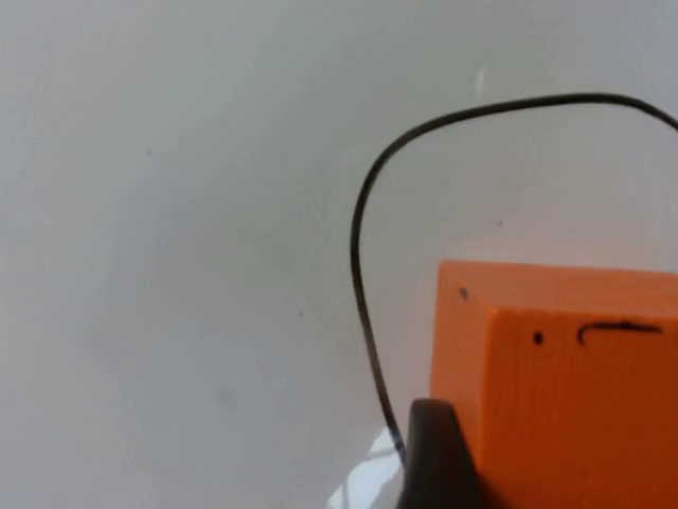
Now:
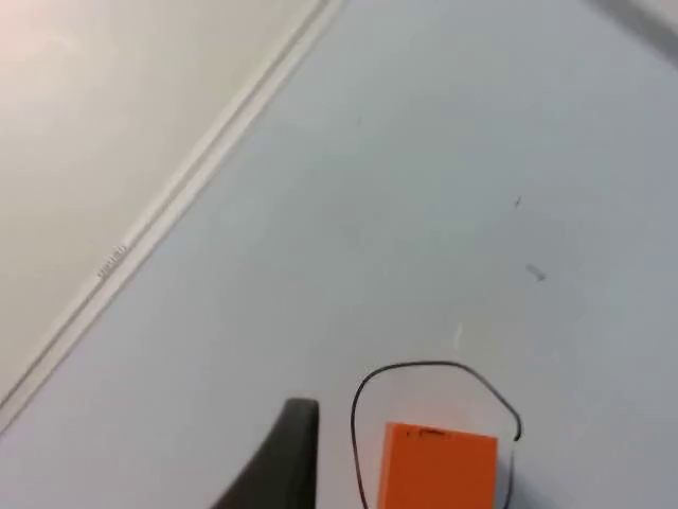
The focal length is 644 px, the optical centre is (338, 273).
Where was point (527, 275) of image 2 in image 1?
out of view
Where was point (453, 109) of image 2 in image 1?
out of view
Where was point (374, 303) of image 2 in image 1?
out of view
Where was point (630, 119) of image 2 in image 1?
out of view
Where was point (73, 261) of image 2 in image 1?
out of view
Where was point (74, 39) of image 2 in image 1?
out of view
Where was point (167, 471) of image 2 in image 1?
out of view
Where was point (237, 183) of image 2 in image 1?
out of view
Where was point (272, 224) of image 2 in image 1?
out of view
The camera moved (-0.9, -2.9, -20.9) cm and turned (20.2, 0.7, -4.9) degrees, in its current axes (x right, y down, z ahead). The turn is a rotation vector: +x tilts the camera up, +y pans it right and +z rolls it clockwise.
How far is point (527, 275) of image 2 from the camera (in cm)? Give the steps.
In image 1: out of view, so can't triangulate
Depth ≈ 35.7 cm
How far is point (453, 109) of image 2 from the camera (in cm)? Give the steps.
In image 1: out of view, so can't triangulate
Depth ≈ 36.9 cm
